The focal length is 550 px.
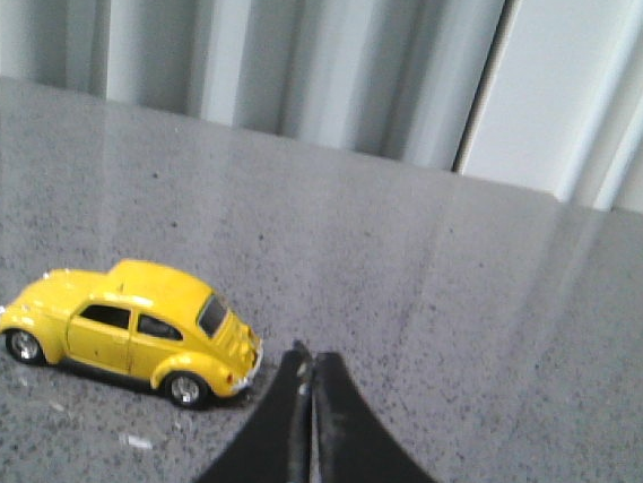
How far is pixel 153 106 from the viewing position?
25.68 inches

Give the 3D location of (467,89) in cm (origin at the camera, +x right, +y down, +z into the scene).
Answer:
(16.5, -17.2, 63.2)

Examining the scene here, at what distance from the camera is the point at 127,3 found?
1.941 ft

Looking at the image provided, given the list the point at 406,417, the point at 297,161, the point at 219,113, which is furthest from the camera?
the point at 219,113

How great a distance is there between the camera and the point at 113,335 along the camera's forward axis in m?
0.222

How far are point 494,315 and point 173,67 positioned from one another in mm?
471

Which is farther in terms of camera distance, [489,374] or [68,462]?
[489,374]

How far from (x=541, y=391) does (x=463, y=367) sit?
0.042m

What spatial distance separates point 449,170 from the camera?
678 millimetres

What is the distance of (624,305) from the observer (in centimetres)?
42.4

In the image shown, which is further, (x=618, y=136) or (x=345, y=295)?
(x=618, y=136)

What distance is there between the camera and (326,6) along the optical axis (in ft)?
1.998

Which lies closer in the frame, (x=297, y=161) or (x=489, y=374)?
(x=489, y=374)

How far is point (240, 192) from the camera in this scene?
465 millimetres

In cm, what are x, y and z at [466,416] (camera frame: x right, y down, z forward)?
(6.8, 8.2, 26.3)

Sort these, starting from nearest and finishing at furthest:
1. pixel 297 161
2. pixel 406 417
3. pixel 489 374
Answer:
pixel 406 417, pixel 489 374, pixel 297 161

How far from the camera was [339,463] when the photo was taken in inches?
2.80

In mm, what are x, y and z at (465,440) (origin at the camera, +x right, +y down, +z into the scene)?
(64, 88, 248)

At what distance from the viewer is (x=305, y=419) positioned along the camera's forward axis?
0.086 metres

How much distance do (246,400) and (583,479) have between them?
0.490ft

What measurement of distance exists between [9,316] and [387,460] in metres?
0.205

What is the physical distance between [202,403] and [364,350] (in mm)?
97

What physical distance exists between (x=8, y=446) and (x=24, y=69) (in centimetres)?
55.9
